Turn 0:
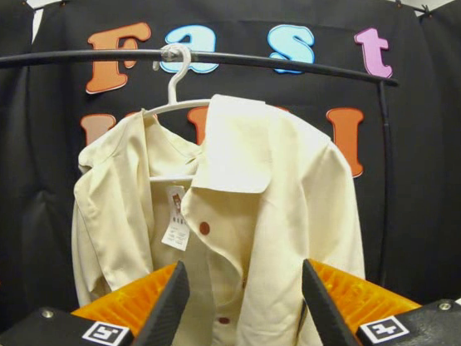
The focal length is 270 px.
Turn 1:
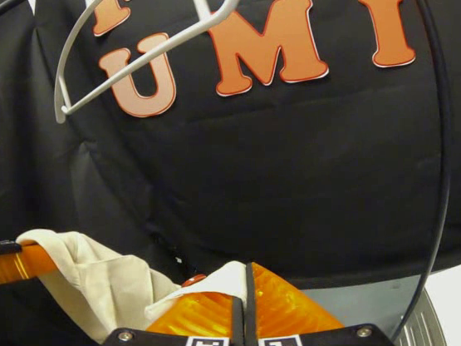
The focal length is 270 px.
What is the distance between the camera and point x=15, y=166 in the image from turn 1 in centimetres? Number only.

90.7

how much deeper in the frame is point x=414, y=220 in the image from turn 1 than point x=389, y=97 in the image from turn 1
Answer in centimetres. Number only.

17.5

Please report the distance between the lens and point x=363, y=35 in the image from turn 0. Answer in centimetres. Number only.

97.0

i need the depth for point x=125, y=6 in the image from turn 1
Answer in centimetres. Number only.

74.2

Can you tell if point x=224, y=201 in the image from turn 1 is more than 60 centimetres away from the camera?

Yes.

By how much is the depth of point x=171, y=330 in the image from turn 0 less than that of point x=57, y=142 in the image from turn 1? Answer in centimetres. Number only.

79.3

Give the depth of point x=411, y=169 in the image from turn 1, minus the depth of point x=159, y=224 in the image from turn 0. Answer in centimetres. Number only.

42.0

